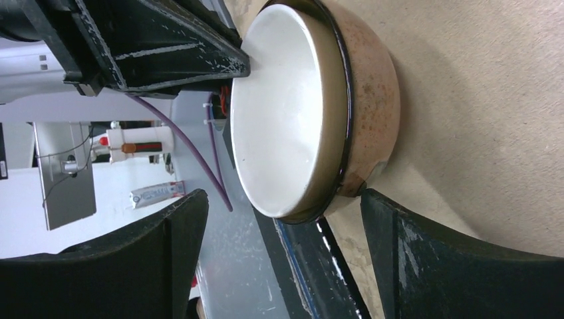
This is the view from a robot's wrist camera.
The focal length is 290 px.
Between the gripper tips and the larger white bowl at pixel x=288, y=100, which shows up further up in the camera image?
the larger white bowl at pixel x=288, y=100
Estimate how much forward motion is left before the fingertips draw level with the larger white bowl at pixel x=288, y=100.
7.9 cm
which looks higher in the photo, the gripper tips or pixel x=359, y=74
pixel x=359, y=74
